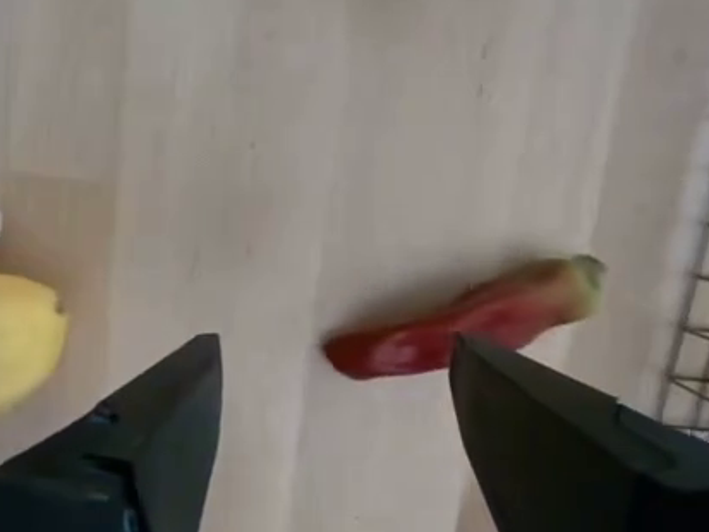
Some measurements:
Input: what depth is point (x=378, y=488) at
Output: Approximately 29.6 cm.
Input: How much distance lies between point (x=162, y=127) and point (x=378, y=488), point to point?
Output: Approximately 21.0 cm.
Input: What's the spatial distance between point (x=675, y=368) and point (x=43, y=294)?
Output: Approximately 33.1 cm.
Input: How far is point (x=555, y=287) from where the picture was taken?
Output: Approximately 27.0 cm.
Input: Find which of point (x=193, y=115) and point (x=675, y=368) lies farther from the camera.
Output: Point (x=675, y=368).
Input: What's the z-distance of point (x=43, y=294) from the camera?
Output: Approximately 20.0 cm.
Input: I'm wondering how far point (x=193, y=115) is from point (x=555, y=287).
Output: Approximately 18.0 cm.
